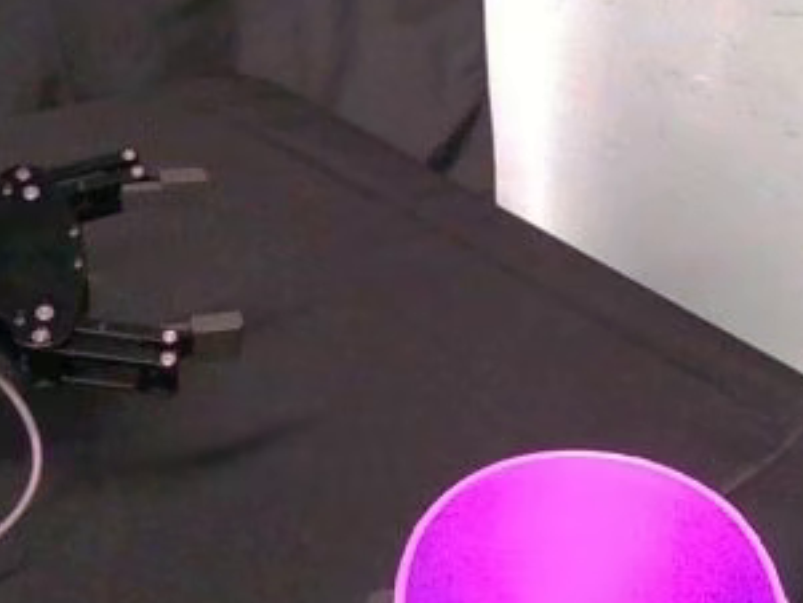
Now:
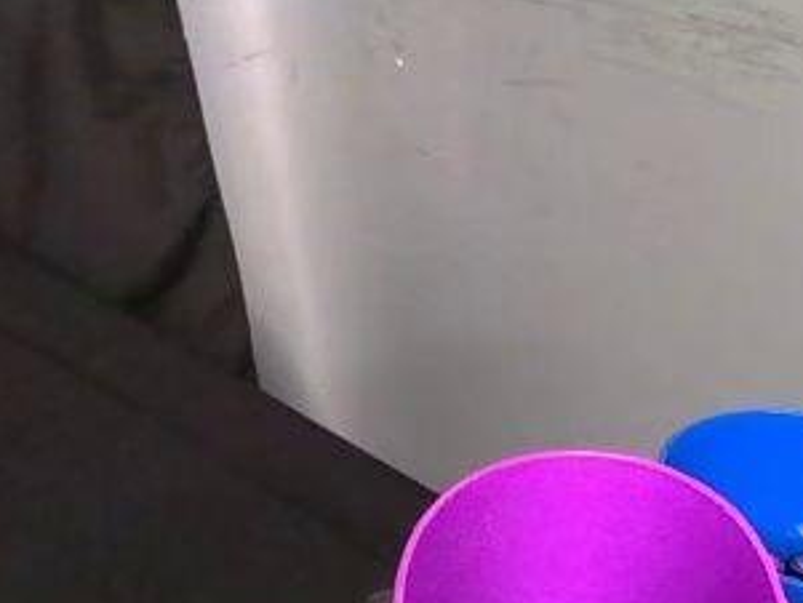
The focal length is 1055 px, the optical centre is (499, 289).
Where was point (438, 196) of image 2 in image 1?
[689, 115]
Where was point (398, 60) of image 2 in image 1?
out of view
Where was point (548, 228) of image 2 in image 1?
[794, 148]
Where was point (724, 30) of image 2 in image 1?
out of view
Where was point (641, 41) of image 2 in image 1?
out of view
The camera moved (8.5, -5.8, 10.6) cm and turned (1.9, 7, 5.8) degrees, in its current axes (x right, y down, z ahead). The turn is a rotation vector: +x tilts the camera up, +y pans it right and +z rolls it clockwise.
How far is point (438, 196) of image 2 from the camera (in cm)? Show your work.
Match in image 1: (689, 115)
Lens distortion: small
With the camera's turn undone = (689, 115) rotated by (-1.9, -7, -5.8) degrees = (541, 141)
Disparity in x = 541 - 438 = 103 px
Pixels from centre = 541 - 499 = 42 px
Depth = (focal length * move right - pixels from centre * move ahead) / disparity = (1055 * 8.5 - 42 * 10.6) / 103 = (8967.5 - 445.2) / 103 = 8522.3 / 103 = 82.7 cm
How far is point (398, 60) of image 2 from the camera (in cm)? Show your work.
Match in image 1: out of view, so can't triangulate
Estimated depth: about 79.0 cm
